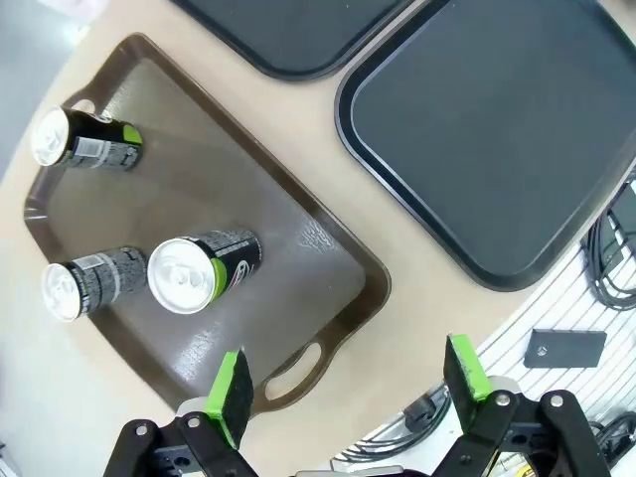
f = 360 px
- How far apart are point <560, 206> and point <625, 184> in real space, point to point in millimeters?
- Estimated: 265 mm.
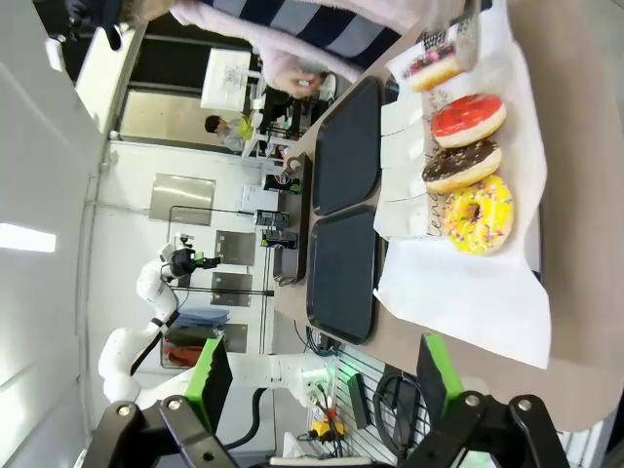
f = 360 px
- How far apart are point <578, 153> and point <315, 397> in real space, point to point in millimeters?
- Estimated: 826 mm.
